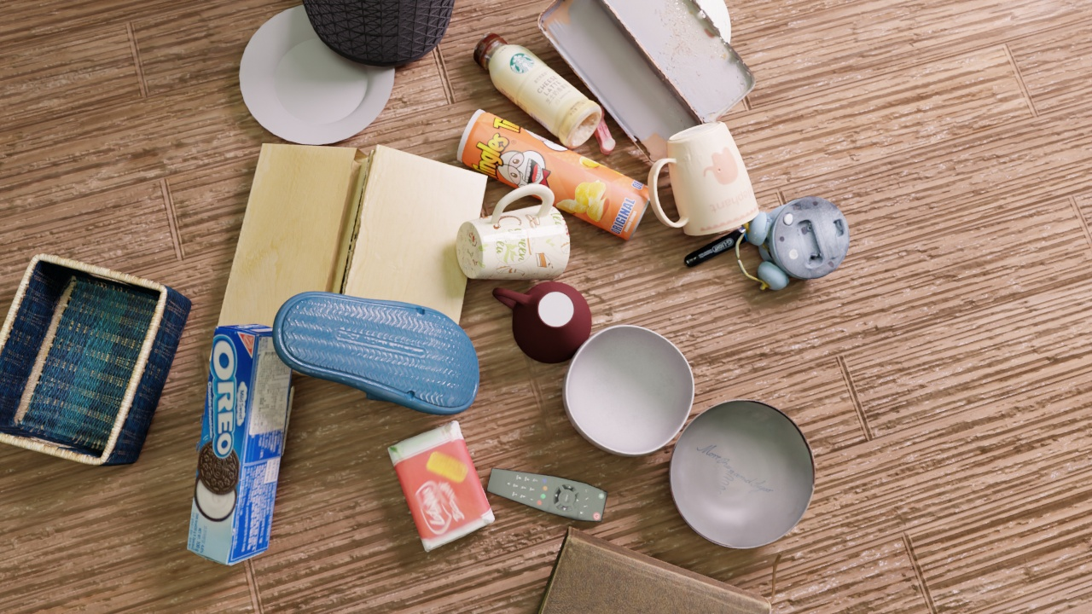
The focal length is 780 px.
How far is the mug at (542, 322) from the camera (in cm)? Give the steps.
Edges: (495, 298), (584, 298)
Physical size ≈ 9.3 cm
Apparent size = 584 − 495 = 89 px
Depth = focal length × physical size ÷ apparent size = 780 × 9.3 ÷ 89 = 81.5 cm
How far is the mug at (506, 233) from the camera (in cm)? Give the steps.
Edges: (456, 237), (569, 237)
Physical size ≈ 11.6 cm
Apparent size = 569 − 456 = 113 px
Depth = focal length × physical size ÷ apparent size = 780 × 11.6 ÷ 113 = 80.1 cm
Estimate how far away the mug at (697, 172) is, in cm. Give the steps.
Edges: (681, 130), (716, 233)
Physical size ≈ 11.6 cm
Apparent size = √((716 − 681)² + (233 − 130)²) = 109 px
Depth = focal length × physical size ÷ apparent size = 780 × 11.6 ÷ 109 = 83.0 cm
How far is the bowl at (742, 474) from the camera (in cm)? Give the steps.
Edges: (742, 399), (742, 549)
Physical size ≈ 15.5 cm
Apparent size = 549 − 399 = 150 px
Depth = focal length × physical size ÷ apparent size = 780 × 15.5 ÷ 150 = 80.6 cm
